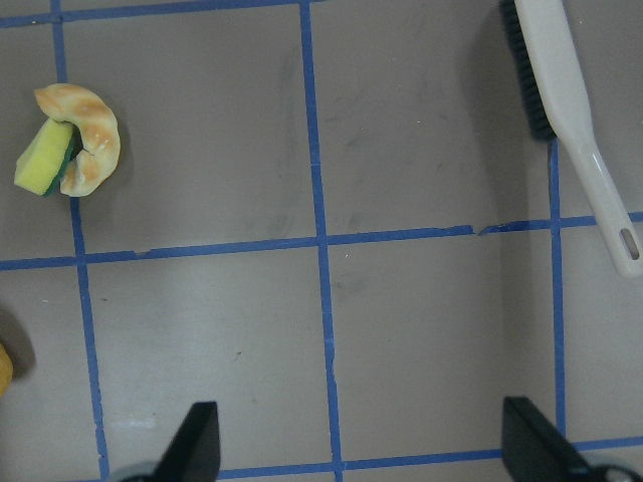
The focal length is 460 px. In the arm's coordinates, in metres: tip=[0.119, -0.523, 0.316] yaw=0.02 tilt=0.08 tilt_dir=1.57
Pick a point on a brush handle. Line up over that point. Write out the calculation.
Brush handle: pixel (544, 19)
Where the gripper would land: (336, 293)
Offset right in the image ≈ 0.185 m
Offset up in the image ≈ 0.245 m
Image right, in the arm's axes = (cos(yaw), sin(yaw)) = (cos(0.02), sin(0.02)) = (1.000, 0.020)
Image up, in the arm's axes = (-sin(yaw), cos(yaw)) = (-0.020, 1.000)
Move = offset right × image right + offset up × image up = 0.185 × (1.000, 0.020) + 0.245 × (-0.020, 1.000) = (0.180, 0.249) m
Goal = tip + move = (0.119, -0.523) + (0.180, 0.249) = (0.299, -0.274) m
Distance to move = √(0.180² + 0.249²) = 0.307 m
Lined up before moving (within 0.02 m)? 0.307 ≥ 0.02, so no
